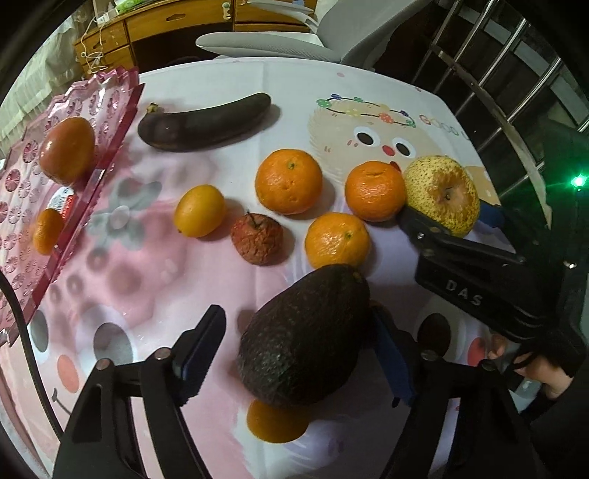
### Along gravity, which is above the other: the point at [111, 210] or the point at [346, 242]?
point at [346, 242]

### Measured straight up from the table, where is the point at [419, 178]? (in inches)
1.6

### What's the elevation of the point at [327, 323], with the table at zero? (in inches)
2.0

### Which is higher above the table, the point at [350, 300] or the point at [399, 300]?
point at [350, 300]

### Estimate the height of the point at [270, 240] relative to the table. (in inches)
0.9

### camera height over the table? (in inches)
5.8

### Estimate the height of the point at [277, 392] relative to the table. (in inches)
1.9

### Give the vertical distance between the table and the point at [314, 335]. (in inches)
2.1

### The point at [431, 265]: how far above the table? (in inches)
2.2

